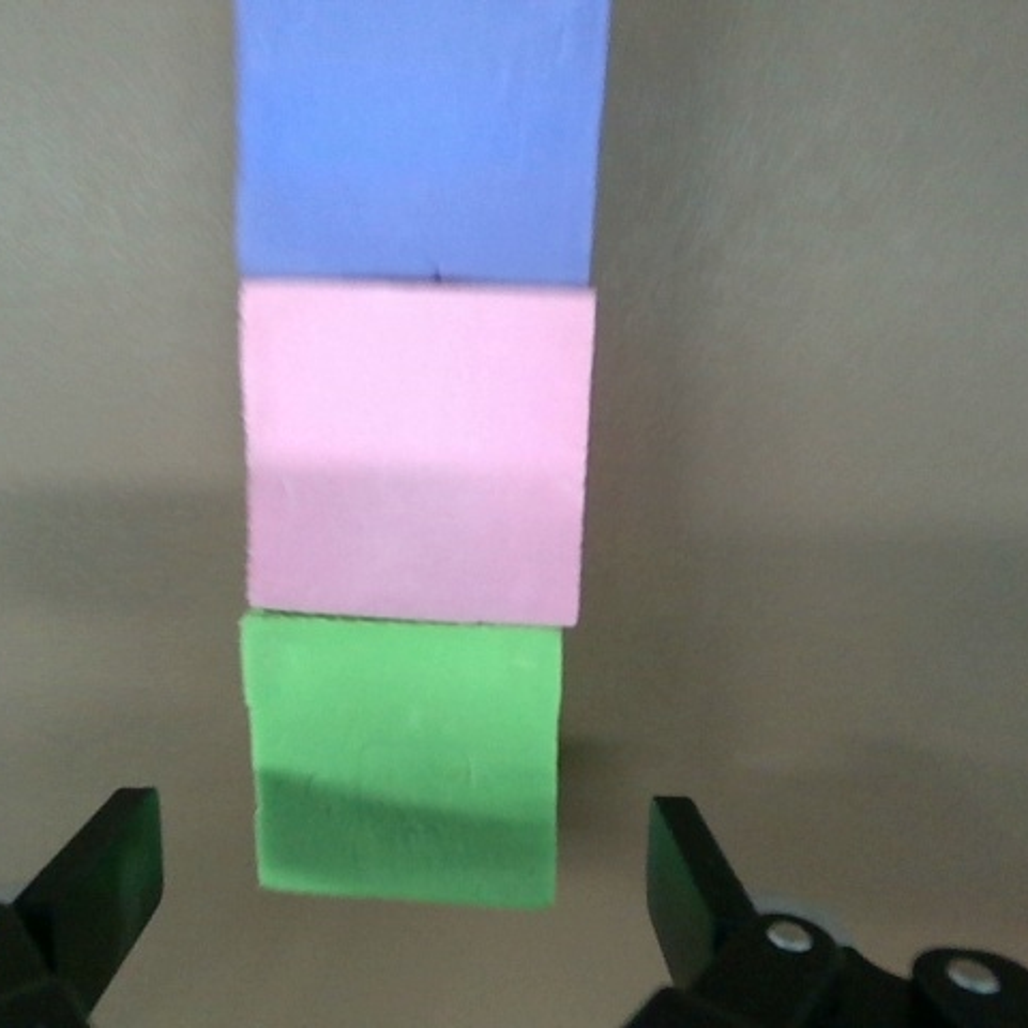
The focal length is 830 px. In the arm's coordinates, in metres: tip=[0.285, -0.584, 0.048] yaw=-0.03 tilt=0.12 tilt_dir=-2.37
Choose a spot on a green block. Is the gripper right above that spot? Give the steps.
Green block: at (403, 737)
Spot straight below the gripper: (406, 837)
Gap right in the image ≈ 0.001 m
Gap up in the image ≈ 0.023 m
Image right, in the arm's axes = (cos(yaw), sin(yaw)) = (cos(-0.03), sin(-0.03)) = (1.000, -0.030)
Image up, in the arm's axes = (-sin(yaw), cos(yaw)) = (0.030, 1.000)
Move = gap right × image right + gap up × image up = 0.001 × (1.000, -0.030) + 0.023 × (0.030, 1.000) = (0.002, 0.023) m
Target = tip + move = (0.285, -0.584) + (0.002, 0.023) = (0.287, -0.561) m
Distance to move = √(0.002² + 0.023²) = 0.023 m
Lined up (within 0.02 m)? 0.023 ≥ 0.02, so no
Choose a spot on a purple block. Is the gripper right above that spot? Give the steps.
Purple block: at (416, 455)
Spot straight below the gripper: (406, 837)
Gap right in the image ≈ 0.006 m
Gap up in the image ≈ 0.076 m
Image right, in the arm's axes = (cos(yaw), sin(yaw)) = (cos(-0.03), sin(-0.03)) = (1.000, -0.030)
Image up, in the arm's axes = (-sin(yaw), cos(yaw)) = (0.030, 1.000)
Move = gap right × image right + gap up × image up = 0.006 × (1.000, -0.030) + 0.076 × (0.030, 1.000) = (0.008, 0.076) m
Target = tip + move = (0.285, -0.584) + (0.008, 0.076) = (0.293, -0.508) m
Distance to move = √(0.008² + 0.076²) = 0.076 m
Lined up (within 0.02 m)? 0.076 ≥ 0.02, so no
